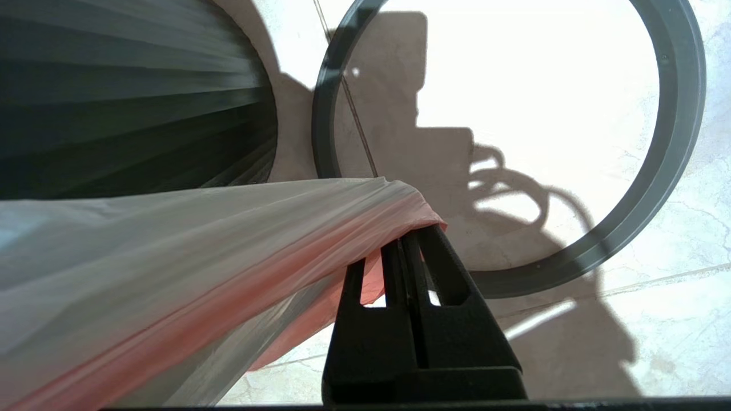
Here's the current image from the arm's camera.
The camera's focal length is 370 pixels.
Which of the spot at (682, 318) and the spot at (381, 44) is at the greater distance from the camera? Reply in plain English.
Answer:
The spot at (682, 318) is the more distant one.
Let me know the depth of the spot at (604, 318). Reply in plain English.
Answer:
Its depth is about 0.279 m.
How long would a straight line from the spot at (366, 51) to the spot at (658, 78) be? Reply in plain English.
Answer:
Around 0.174 m.
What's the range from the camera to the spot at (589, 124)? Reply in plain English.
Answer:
Roughly 0.227 m.
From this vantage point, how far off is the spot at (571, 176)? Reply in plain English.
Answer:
Maybe 0.239 m.
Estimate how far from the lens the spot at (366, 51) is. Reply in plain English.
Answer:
It's 0.215 m away.
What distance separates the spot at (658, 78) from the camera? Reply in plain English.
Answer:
Approximately 0.216 m.
